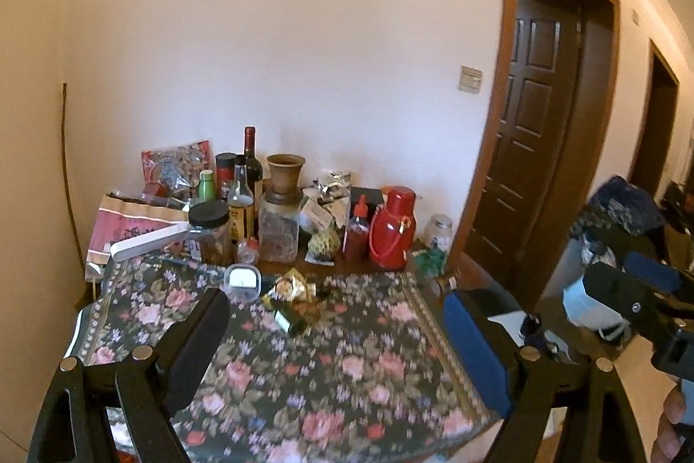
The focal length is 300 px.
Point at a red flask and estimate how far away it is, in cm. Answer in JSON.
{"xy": [393, 226], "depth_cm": 64.4}
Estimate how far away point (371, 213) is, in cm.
69.3
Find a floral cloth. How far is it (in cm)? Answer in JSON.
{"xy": [371, 386], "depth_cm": 41.0}
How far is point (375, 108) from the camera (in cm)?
85.7
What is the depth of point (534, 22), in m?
1.221
